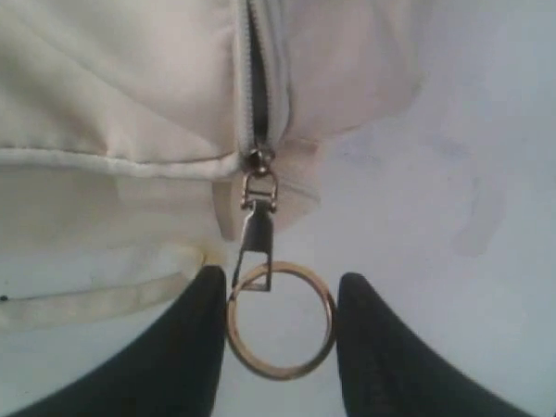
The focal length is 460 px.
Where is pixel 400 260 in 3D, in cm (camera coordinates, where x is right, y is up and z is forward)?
(8.7, -3.7, 32.6)

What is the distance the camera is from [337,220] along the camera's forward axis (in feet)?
1.025

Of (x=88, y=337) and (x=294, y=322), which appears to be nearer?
(x=294, y=322)

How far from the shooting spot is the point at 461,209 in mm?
325

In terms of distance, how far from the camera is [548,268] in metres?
0.346

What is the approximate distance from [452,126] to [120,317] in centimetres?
25.4

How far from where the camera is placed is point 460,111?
0.310 m

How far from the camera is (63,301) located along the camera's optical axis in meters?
0.290

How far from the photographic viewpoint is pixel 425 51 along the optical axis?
0.978 feet

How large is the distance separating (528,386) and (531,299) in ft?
0.237

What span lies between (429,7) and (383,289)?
0.193m

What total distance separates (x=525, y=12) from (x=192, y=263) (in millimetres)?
278

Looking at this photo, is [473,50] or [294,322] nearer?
[294,322]

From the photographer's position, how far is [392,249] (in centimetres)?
32.3

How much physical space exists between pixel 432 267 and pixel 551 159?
0.116 m

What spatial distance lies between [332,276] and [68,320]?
17.2cm

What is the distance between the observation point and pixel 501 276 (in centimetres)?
34.1

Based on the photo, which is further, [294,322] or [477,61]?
[477,61]

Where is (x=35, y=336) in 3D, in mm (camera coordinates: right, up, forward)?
(-149, -79, 291)

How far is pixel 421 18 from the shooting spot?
0.962ft

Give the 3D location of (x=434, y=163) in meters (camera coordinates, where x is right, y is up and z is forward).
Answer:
(0.108, 0.031, 0.315)
